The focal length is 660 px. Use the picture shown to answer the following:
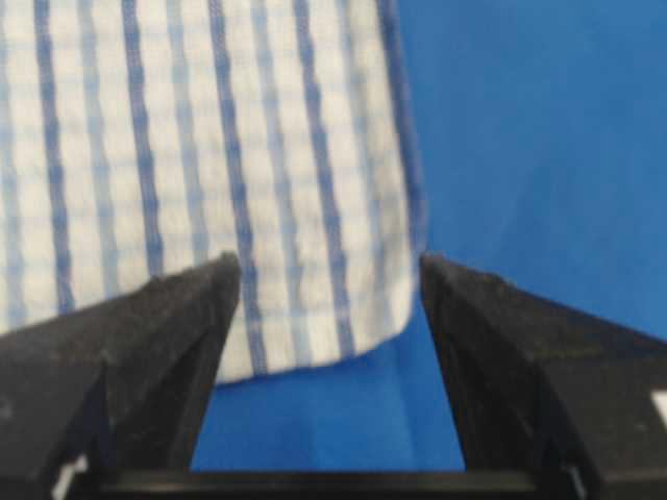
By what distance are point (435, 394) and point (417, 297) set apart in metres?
0.029

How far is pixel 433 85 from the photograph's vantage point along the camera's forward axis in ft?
0.690

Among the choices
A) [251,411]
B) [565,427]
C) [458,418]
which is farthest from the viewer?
[251,411]

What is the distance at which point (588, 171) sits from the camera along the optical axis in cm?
20.9

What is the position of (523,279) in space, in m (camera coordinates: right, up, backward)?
(0.061, -0.010, -0.199)

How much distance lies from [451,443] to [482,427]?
67 mm

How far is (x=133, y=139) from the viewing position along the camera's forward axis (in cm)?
19.5

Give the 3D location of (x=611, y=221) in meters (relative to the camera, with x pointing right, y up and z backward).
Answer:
(0.090, 0.008, -0.206)

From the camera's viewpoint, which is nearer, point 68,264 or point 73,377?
point 73,377

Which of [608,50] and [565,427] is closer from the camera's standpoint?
[565,427]

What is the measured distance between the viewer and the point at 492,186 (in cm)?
20.4

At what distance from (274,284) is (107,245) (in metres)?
0.049

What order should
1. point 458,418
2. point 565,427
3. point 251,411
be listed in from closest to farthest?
1. point 565,427
2. point 458,418
3. point 251,411

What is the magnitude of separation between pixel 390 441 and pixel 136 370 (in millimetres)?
107

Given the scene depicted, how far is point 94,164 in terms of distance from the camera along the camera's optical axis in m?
0.193

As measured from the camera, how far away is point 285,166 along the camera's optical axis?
199mm

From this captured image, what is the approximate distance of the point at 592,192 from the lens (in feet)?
0.682

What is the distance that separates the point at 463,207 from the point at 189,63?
94 mm

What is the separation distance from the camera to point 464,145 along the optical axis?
20.7 centimetres

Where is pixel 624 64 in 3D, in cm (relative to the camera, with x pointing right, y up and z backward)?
(10.1, 6.1, -22.1)

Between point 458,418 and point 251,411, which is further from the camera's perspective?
point 251,411

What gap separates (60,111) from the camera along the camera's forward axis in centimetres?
19.4
